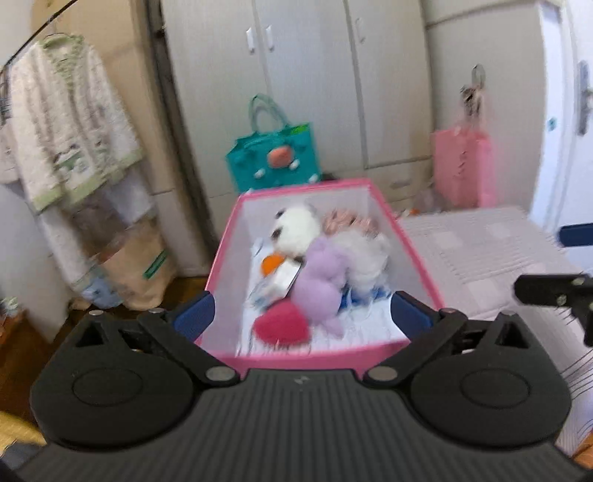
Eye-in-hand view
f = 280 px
depth of pixel (303, 69) (meters): 0.93
camera depth of pixel (185, 355) (meters): 0.07
pixel (132, 185) depth value (meters): 1.08
